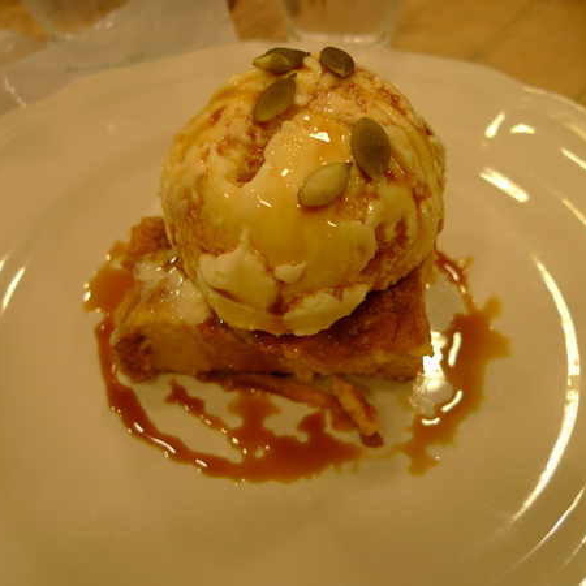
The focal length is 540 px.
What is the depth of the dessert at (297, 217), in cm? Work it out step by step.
Edges: (292, 48), (292, 399)
Real span ~ 9.4 cm
Span in the image = 399 - 48 = 351 px
Depth = focal length * real span / span in the image = 540 * 9.4 / 351 = 14.5 cm
